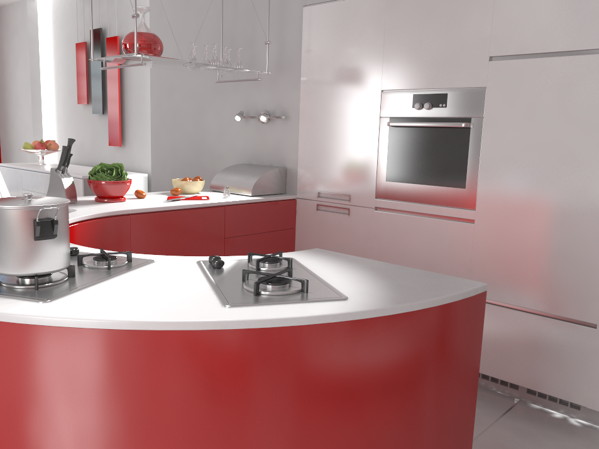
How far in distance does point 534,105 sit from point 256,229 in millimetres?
1648

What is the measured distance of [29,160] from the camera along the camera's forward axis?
624cm

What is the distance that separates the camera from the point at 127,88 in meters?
5.14

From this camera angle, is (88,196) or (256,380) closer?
(256,380)

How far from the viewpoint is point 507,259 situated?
2.70 meters

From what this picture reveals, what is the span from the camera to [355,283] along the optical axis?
1.46 m

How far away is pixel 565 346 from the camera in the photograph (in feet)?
8.38

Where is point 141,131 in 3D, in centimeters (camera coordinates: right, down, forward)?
(-144, -85, 507)

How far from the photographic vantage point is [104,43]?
211 inches

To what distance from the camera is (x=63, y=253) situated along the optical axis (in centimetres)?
134

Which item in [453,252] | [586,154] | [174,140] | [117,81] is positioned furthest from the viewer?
[117,81]

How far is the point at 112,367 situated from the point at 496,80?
7.32 feet

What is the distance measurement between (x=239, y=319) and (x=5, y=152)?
6602 mm

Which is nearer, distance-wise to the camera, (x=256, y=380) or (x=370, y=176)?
(x=256, y=380)

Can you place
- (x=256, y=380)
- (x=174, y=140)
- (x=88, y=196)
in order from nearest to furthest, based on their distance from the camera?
1. (x=256, y=380)
2. (x=88, y=196)
3. (x=174, y=140)

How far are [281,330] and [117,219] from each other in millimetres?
1704

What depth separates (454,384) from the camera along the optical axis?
1.46m

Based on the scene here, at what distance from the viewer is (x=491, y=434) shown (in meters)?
2.43

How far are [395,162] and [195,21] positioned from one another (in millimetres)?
2007

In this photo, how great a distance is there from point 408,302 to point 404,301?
0.01 metres

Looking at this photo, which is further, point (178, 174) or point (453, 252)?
point (178, 174)

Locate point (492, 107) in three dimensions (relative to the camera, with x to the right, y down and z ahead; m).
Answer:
(0.92, -0.56, 2.68)

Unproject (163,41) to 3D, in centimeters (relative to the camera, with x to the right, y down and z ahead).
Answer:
(-106, -143, 437)
